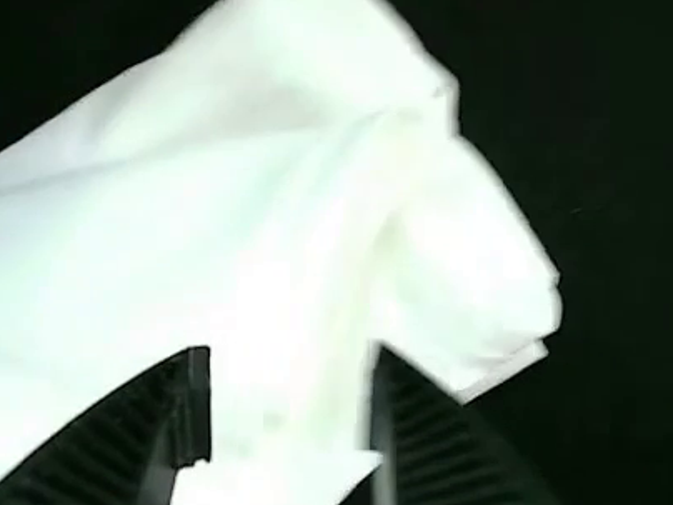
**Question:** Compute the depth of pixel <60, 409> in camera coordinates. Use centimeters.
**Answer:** Close to 19.2 cm.

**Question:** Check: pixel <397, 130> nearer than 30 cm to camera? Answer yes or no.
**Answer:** Yes

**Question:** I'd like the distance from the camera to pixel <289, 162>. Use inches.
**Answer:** 7.6 in, roughly.

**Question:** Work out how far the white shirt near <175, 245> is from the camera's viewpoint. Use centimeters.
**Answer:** I'd estimate 19.4 cm.

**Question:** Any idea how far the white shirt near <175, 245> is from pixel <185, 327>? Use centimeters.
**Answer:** About 2.1 cm.

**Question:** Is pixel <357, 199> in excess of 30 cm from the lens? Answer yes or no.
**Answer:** No

